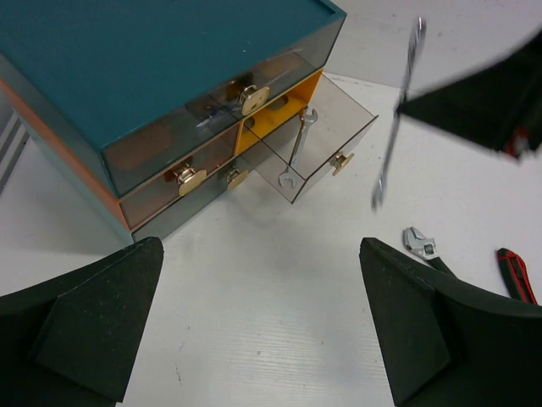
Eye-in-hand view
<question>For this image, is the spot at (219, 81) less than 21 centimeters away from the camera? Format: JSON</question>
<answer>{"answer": false}</answer>
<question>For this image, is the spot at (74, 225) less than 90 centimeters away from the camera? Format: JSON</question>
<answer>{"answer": true}</answer>
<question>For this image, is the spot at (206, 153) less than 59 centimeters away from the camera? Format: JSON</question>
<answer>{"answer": true}</answer>
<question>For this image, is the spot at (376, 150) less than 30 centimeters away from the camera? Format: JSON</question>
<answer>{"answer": false}</answer>
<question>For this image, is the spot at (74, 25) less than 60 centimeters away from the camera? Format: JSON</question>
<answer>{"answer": true}</answer>
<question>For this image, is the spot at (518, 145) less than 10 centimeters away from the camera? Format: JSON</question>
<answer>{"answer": false}</answer>
